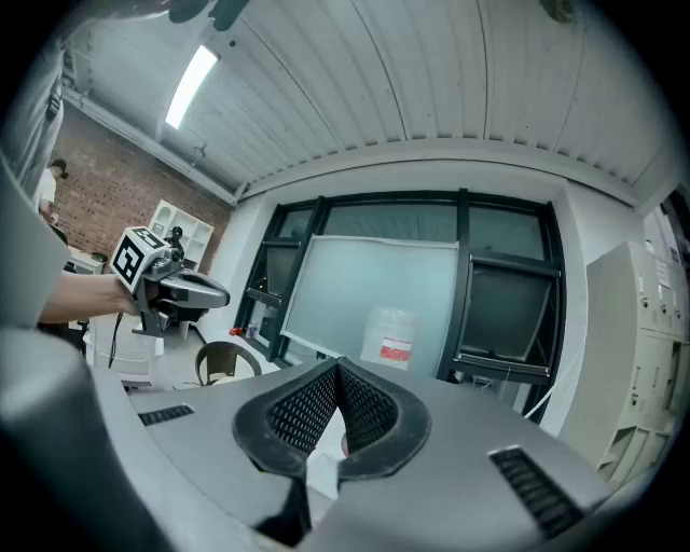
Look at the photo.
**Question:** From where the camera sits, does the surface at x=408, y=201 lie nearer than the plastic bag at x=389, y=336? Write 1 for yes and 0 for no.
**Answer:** 0

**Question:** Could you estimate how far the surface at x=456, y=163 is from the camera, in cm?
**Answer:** around 106.4 centimetres

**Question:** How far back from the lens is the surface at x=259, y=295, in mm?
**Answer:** around 2048 millimetres

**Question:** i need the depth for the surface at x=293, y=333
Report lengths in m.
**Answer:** around 1.720 metres

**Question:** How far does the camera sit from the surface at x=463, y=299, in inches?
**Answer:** around 41.0 inches

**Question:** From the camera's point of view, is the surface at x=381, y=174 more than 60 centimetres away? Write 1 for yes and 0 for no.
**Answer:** 1

